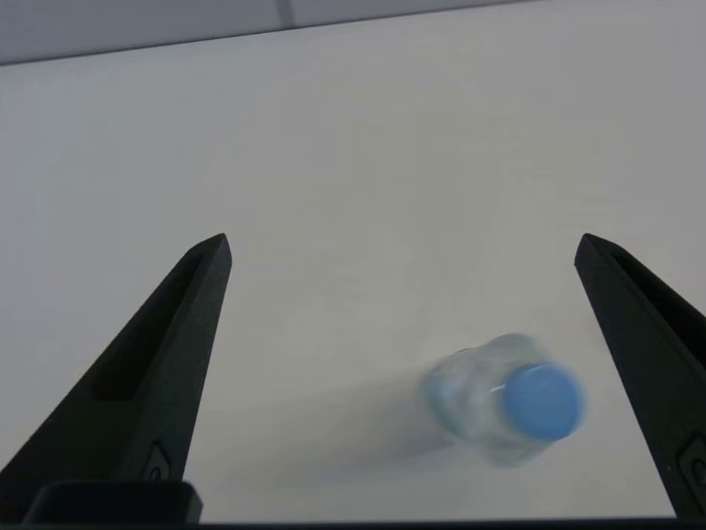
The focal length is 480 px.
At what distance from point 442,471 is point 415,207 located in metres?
0.21

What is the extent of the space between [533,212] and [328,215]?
6.85 inches

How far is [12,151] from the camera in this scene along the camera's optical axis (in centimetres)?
42.5

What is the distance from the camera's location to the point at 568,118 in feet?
1.38

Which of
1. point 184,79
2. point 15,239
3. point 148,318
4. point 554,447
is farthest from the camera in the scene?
point 184,79

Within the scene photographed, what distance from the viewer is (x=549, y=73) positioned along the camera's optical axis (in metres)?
0.43

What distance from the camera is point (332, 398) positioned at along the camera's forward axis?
36.1 centimetres

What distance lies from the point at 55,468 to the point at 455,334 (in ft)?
1.09

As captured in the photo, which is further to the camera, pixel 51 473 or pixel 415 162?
pixel 415 162

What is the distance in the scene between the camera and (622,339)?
0.10m

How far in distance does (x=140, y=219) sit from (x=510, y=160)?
320 mm

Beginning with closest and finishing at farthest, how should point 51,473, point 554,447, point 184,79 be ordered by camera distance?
point 51,473
point 554,447
point 184,79

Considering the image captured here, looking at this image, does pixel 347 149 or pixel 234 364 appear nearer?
pixel 234 364

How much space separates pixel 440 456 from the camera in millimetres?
348

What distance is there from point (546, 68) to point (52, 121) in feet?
1.48

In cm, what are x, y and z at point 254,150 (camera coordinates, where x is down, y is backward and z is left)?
(-10.0, -41.9, 8.5)

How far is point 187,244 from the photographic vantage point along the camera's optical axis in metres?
0.40

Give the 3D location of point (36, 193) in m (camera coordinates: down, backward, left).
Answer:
(-0.061, -0.414, 0.269)

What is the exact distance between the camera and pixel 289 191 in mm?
408

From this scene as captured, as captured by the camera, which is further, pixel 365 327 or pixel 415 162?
pixel 415 162

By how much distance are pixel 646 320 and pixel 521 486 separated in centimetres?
30.1

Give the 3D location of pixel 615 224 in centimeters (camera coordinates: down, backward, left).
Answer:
(-3.5, -39.2, -22.3)

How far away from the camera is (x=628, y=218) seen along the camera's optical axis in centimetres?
39.3
